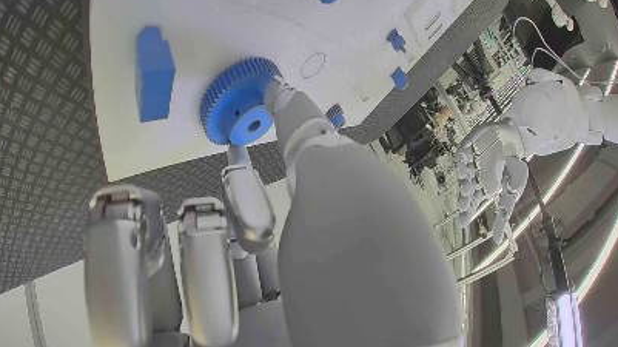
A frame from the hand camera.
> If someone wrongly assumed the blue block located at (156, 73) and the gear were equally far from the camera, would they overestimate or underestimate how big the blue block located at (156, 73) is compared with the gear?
Overestimate.
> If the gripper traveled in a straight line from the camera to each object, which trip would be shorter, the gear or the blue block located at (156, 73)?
The blue block.
